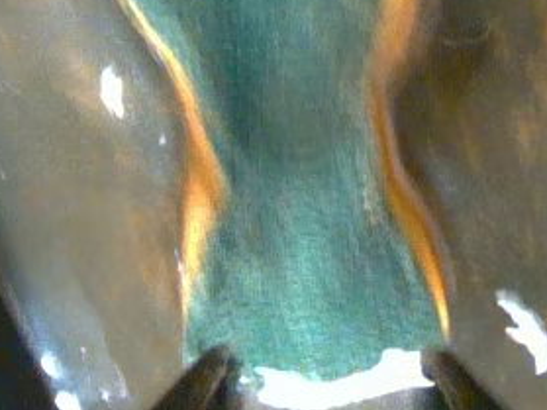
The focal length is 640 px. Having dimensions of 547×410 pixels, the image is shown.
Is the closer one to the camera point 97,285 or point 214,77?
point 214,77

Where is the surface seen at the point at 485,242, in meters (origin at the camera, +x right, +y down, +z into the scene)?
(0.046, 0.008, 0.136)

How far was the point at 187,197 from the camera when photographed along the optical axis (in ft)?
0.456

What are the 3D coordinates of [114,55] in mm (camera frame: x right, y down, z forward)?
(-31, -30, 127)

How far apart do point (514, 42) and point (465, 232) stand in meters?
0.042

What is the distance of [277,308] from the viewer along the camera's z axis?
0.112 m

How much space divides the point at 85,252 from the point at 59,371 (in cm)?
3.5

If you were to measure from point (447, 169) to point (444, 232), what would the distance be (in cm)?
1.5

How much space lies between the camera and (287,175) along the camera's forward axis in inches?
4.19

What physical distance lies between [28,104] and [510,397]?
0.419ft

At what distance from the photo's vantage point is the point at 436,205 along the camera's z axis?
5.23 inches

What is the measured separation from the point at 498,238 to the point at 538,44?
0.042 meters

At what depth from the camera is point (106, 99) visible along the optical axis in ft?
0.431

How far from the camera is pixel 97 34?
12.6cm

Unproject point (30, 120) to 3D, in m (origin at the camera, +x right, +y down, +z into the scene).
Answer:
(-0.050, -0.018, 0.135)

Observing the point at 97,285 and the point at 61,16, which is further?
the point at 97,285

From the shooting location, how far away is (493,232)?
13.5 centimetres

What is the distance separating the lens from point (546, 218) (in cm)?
13.2

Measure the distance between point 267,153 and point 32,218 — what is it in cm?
6.6

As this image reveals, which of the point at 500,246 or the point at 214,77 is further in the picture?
the point at 500,246

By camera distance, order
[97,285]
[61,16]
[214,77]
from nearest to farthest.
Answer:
[214,77] → [61,16] → [97,285]

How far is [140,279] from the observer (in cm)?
15.0

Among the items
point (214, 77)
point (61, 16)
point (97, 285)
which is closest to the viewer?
point (214, 77)
